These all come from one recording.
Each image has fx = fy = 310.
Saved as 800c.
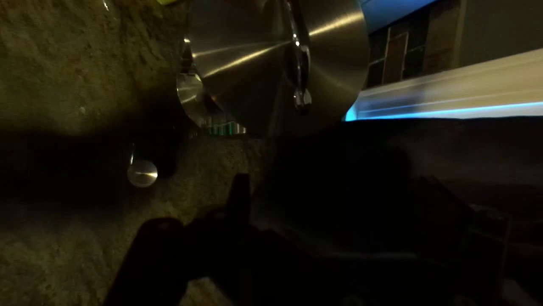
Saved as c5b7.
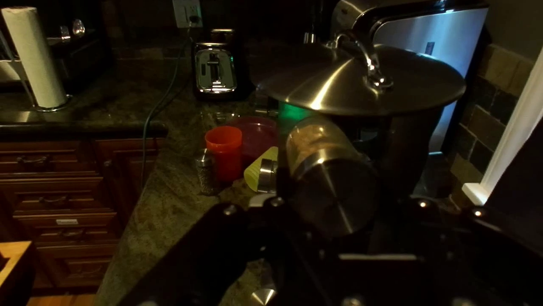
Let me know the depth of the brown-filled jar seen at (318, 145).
About 15.4 centimeters
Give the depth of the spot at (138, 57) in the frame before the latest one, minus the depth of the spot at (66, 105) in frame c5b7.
-45.2 centimeters
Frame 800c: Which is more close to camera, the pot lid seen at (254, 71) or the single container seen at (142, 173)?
The pot lid
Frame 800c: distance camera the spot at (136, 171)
About 49.0 centimeters
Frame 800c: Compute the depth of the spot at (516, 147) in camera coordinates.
About 31.3 centimeters
